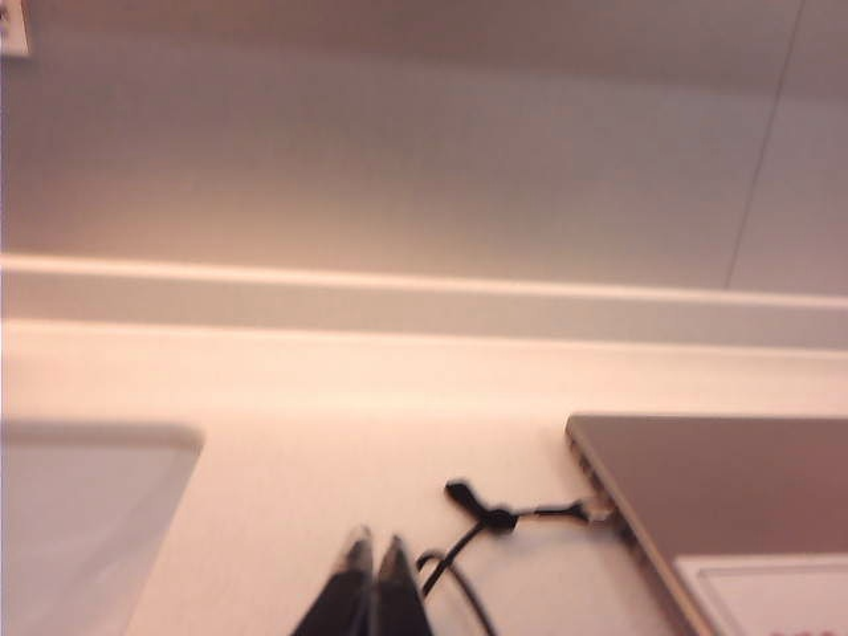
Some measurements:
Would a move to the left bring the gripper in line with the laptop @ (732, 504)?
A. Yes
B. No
B. No
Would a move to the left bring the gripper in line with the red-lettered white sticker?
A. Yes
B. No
B. No
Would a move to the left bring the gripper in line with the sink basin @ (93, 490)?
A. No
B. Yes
B. Yes
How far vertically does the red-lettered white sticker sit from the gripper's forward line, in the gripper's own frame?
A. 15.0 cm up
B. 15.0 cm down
B. 15.0 cm down
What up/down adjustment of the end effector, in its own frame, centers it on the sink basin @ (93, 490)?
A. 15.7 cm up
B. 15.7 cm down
B. 15.7 cm down
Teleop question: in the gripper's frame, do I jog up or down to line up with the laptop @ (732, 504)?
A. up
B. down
B. down
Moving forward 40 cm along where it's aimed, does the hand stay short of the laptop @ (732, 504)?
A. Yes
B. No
B. No
